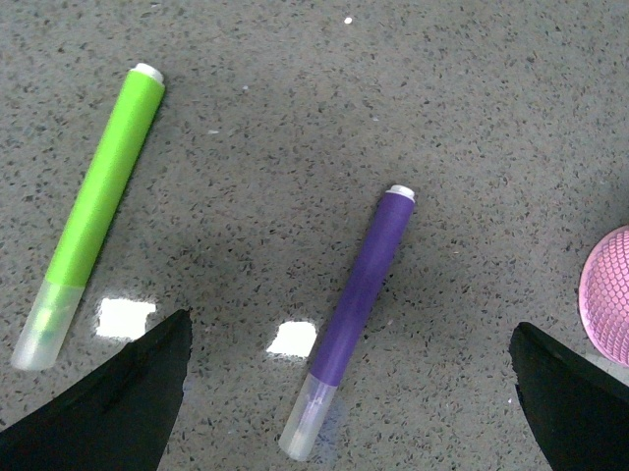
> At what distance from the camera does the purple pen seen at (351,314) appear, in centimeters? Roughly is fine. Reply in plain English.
The depth of the purple pen seen at (351,314) is 18 cm.
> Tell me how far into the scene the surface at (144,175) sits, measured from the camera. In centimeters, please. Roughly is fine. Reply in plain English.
The surface at (144,175) sits 17 cm from the camera.
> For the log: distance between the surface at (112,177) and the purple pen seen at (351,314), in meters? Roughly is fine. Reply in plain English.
A straight line from the surface at (112,177) to the purple pen seen at (351,314) would be 0.12 m long.
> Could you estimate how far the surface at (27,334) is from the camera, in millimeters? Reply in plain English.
The camera is separated from the surface at (27,334) by 147 mm.
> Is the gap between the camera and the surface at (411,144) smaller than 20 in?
yes
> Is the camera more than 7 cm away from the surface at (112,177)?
yes
